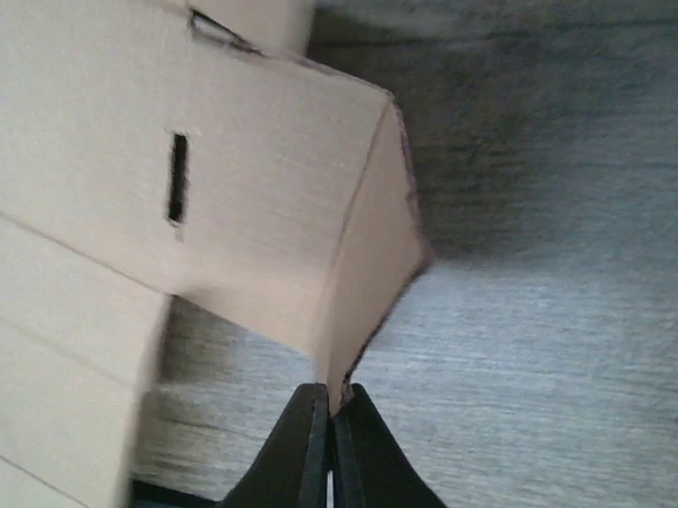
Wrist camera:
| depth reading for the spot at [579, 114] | 10.8 centimeters |
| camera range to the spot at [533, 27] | 10.4 centimeters |
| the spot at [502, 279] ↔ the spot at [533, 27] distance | 6.3 centimeters |
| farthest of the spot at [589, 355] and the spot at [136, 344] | the spot at [136, 344] |
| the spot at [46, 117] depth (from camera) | 14.3 centimeters |
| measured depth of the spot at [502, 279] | 12.7 centimeters |
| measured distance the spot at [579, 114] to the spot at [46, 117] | 15.6 centimeters |
